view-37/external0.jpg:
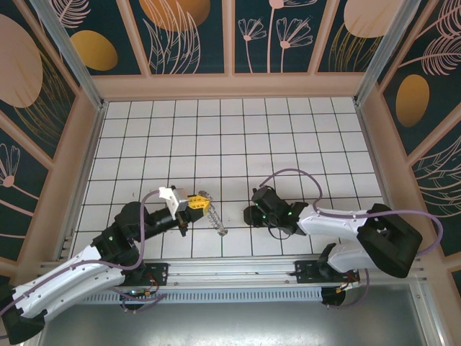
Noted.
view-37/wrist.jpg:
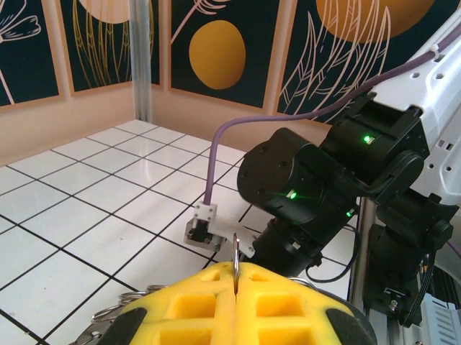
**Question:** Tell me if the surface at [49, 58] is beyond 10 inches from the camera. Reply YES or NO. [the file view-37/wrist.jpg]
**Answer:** YES

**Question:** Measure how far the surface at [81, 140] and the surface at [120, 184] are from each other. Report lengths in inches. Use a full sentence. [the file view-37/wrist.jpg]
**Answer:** Going straight from the surface at [81, 140] to the surface at [120, 184] covers 10 inches.

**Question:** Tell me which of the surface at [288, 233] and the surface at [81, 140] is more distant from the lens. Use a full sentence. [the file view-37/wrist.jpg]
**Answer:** When the surface at [288, 233] and the surface at [81, 140] are compared by camera distance, the farther is the surface at [81, 140].

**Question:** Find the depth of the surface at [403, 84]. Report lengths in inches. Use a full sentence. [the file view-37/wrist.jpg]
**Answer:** Looking through the camera, the surface at [403, 84] is about 10 inches away.

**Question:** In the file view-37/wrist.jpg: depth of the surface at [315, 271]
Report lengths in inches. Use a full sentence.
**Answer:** The distance from the camera to the surface at [315, 271] comes out to 17 inches.

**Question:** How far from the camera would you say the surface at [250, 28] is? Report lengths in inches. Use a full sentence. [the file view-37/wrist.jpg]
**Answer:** The image puts the surface at [250, 28] at a depth of 28 inches.

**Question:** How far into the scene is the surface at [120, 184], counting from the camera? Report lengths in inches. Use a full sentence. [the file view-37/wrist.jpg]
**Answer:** As far as I can tell, the surface at [120, 184] is 23 inches from the camera.

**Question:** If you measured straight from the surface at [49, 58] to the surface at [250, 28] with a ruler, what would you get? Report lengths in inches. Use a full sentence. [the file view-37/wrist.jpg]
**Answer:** The surface at [49, 58] and the surface at [250, 28] sit about 19 inches from each other.

